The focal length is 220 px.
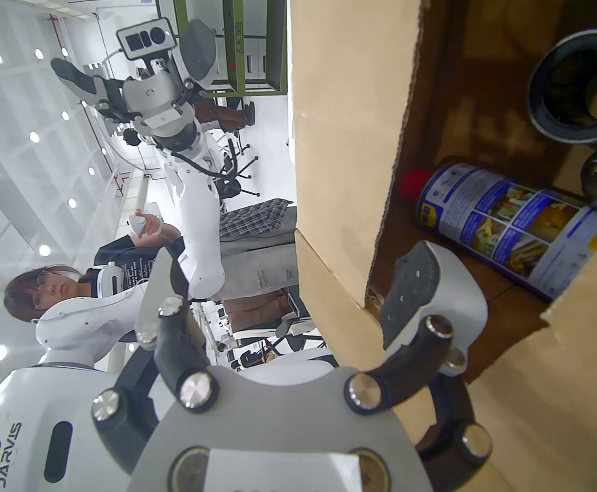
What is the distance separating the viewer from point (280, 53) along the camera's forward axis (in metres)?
1.355

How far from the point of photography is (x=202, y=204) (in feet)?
1.367

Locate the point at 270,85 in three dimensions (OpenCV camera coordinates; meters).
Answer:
(-0.145, -1.120, 1.599)

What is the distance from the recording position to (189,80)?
21.7 centimetres

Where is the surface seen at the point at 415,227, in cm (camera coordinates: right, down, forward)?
(12.5, -1.1, 21.8)

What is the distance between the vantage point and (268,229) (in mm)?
897

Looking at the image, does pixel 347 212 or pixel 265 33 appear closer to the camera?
pixel 347 212

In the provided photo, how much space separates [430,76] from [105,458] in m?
0.579

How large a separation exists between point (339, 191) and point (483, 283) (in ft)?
0.416

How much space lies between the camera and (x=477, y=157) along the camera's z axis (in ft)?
0.620

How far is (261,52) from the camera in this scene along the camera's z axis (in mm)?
1525

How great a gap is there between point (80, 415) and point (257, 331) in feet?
3.565

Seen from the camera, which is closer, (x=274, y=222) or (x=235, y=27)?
(x=274, y=222)

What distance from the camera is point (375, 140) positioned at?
10.9 centimetres

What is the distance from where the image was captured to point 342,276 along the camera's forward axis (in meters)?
0.178

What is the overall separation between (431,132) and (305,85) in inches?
6.05

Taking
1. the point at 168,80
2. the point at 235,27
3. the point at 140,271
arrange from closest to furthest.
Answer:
the point at 168,80 < the point at 140,271 < the point at 235,27

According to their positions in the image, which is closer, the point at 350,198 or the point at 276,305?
the point at 350,198

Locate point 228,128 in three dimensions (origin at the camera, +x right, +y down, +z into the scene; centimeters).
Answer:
(-73.0, -129.6, 262.2)

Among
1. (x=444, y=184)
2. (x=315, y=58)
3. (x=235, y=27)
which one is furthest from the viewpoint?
(x=235, y=27)

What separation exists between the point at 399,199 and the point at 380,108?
0.176 m

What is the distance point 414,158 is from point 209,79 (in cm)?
23.2

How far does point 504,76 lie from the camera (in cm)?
15.2
